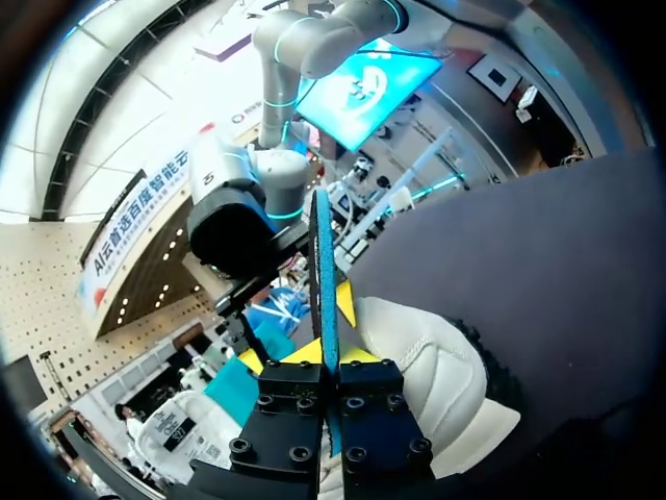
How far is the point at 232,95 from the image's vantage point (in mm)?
4744

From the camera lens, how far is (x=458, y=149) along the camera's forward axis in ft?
6.984

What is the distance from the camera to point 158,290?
5.852 m

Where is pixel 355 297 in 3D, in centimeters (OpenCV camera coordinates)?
(6.5, 11.4, 58.6)

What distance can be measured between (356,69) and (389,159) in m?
3.268

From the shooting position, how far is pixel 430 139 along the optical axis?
2.989 meters

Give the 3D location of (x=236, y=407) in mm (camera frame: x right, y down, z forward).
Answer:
(-202, 326, 356)

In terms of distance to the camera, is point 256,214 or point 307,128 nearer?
point 256,214

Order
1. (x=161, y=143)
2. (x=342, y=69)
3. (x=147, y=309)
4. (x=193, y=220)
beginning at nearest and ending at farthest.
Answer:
1. (x=193, y=220)
2. (x=342, y=69)
3. (x=161, y=143)
4. (x=147, y=309)

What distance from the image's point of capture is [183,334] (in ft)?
18.339

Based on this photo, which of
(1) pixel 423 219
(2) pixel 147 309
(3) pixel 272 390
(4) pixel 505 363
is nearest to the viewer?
(3) pixel 272 390

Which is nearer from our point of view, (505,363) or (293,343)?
(505,363)

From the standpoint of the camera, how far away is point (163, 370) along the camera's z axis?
4198mm

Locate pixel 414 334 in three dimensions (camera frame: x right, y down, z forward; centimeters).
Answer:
(3.8, 3.6, 9.0)

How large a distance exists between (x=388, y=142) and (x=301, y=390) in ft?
15.057

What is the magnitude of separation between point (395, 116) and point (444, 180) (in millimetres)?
1398

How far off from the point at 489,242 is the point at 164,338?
25.784 feet

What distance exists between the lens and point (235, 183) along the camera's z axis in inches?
9.13

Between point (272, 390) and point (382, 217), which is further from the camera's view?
point (382, 217)

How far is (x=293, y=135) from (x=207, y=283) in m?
7.645

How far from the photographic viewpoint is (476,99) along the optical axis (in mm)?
1030

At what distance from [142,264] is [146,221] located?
4.358ft

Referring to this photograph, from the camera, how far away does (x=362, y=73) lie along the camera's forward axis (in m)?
1.144
